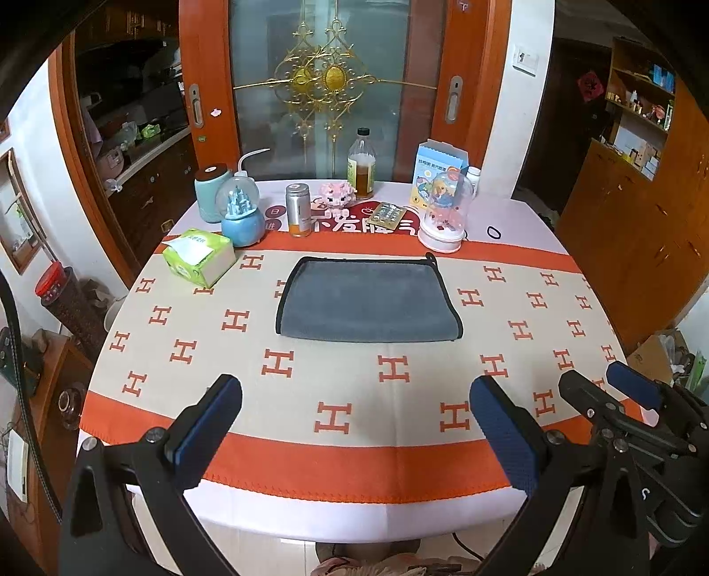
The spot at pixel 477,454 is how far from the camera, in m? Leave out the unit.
0.306
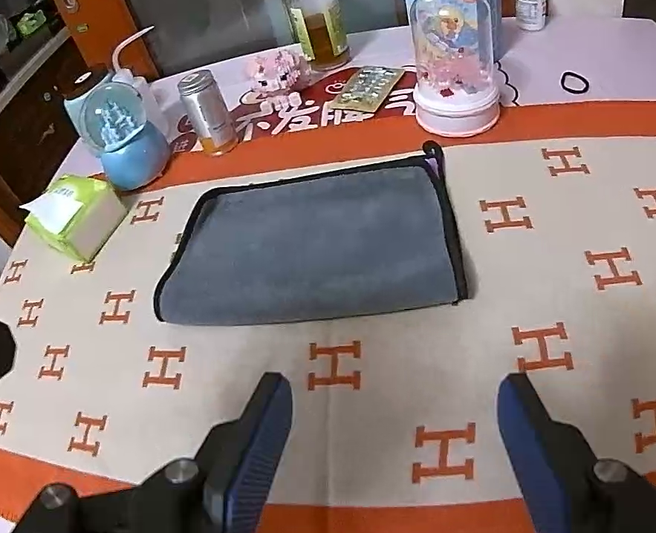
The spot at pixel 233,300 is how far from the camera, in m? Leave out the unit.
0.423
